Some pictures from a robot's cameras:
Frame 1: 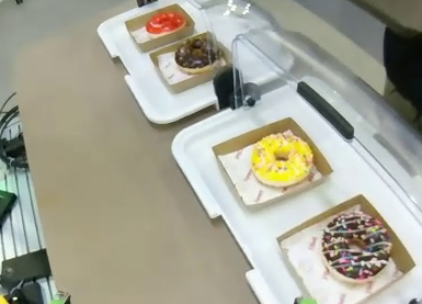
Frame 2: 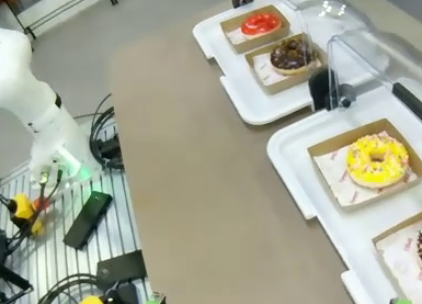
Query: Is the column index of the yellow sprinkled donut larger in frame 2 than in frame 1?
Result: Yes
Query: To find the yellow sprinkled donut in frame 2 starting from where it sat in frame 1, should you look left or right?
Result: Right
